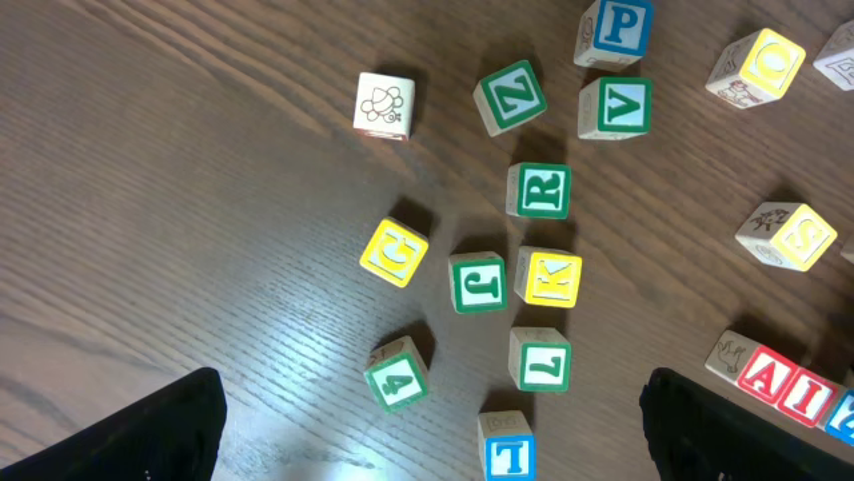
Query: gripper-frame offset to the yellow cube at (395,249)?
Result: left: 1.9 cm, down: 4.0 cm, forward: 14.8 cm
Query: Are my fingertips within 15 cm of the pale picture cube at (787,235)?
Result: no
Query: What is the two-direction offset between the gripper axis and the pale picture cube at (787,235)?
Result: right: 20.9 cm, down: 3.5 cm
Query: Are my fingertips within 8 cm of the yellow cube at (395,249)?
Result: no
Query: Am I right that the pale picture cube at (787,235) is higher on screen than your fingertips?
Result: yes
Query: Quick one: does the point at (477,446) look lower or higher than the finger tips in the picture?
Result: lower
